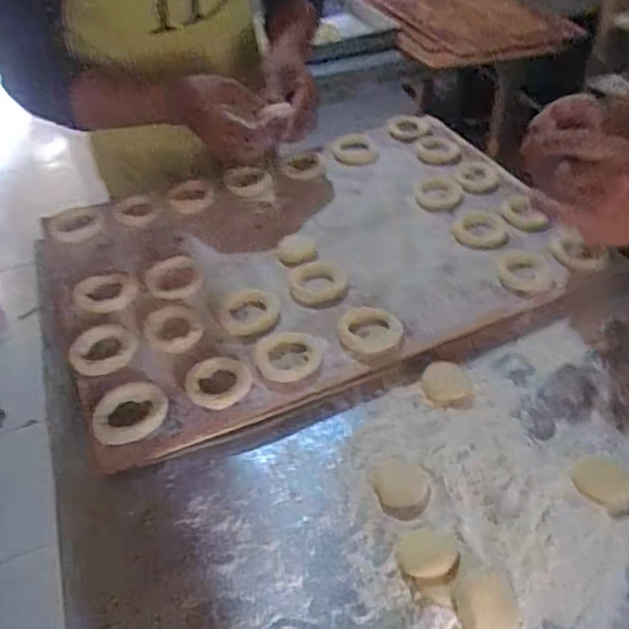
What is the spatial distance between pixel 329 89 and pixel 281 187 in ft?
4.226

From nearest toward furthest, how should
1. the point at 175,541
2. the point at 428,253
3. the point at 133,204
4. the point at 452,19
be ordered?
the point at 175,541
the point at 428,253
the point at 133,204
the point at 452,19

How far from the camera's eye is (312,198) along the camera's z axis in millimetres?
823

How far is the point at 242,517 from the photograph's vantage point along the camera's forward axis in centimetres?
50.2

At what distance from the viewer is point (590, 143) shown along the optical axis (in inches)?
22.14

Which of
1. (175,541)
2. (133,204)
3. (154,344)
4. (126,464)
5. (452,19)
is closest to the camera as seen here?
(175,541)

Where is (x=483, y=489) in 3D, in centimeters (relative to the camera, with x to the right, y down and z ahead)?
(14.0, 14.5, 50.4)

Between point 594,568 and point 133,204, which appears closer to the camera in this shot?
point 594,568

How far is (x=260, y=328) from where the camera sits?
635 mm

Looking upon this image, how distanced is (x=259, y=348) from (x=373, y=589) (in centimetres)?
25.1

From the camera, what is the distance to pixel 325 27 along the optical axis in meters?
2.204

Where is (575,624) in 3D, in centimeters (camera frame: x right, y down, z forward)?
(18.3, 21.8, 42.7)

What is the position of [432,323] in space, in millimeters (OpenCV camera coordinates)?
(124, 9, 641)

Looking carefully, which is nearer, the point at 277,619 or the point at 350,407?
the point at 277,619

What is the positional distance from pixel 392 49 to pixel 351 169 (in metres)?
1.234

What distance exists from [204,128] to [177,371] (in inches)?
14.64

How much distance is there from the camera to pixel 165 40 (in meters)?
0.909

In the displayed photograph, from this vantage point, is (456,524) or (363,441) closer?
(456,524)

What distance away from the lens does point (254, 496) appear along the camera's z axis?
517 millimetres

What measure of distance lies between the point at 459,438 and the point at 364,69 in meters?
1.643

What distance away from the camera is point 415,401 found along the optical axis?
0.581 m

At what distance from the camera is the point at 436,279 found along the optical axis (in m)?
0.692

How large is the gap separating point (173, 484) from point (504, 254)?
1.456ft
